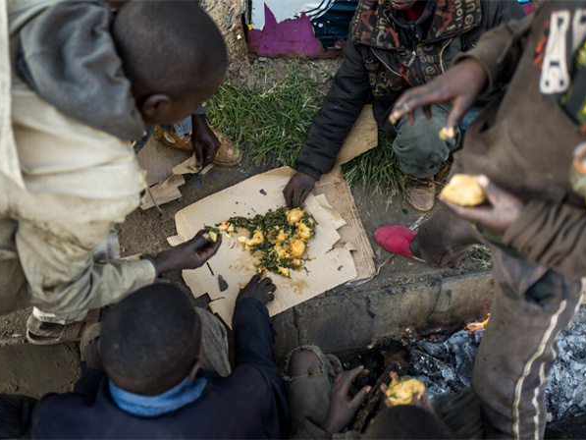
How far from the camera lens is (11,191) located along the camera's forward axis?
156 cm

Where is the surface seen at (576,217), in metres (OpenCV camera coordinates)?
(0.87, -0.01, 1.47)

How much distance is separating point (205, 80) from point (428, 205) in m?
2.03

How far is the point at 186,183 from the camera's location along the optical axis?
10.6 ft

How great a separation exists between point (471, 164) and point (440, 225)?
58 centimetres

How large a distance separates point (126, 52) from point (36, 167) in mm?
485

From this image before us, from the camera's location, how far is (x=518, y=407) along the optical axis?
203 cm

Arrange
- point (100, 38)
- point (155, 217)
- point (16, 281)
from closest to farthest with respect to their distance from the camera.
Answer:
point (100, 38) < point (16, 281) < point (155, 217)

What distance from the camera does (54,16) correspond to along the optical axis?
61.7 inches

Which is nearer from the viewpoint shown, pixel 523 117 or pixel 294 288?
pixel 523 117

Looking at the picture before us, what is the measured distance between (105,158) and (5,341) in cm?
172

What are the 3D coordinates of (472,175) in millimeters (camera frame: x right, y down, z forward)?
(687, -171, 1830)

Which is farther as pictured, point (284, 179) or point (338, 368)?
point (284, 179)

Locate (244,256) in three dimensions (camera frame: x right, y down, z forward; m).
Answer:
(-0.30, 0.23, 2.96)

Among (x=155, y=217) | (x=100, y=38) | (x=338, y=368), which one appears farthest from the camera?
(x=155, y=217)

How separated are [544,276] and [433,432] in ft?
2.36

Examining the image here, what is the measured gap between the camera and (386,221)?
3261 mm

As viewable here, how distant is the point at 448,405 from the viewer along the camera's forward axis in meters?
2.26

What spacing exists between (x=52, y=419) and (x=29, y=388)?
1.25 m

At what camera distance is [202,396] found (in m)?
1.84

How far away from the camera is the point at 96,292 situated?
2.04 meters

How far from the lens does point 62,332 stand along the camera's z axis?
2.52 m

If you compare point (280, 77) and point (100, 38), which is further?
point (280, 77)
